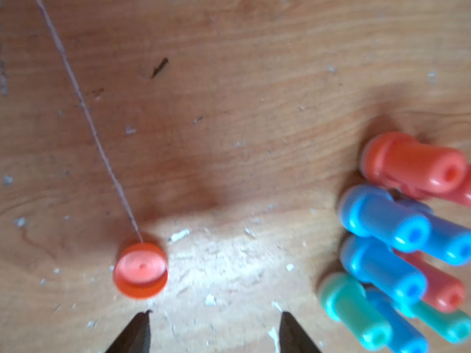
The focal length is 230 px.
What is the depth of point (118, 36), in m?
0.089
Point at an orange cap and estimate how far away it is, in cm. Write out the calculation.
Location: (142, 264)
Edges: (140, 243), (140, 298)
Span in the image = 298 − 243 = 55 px
Physical span ≈ 2.8 cm
Distance from the camera = focal length × physical span / span in the image = 230 × 2.8 / 55 = 11.7 cm
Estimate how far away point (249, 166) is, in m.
0.113
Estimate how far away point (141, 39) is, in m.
0.091
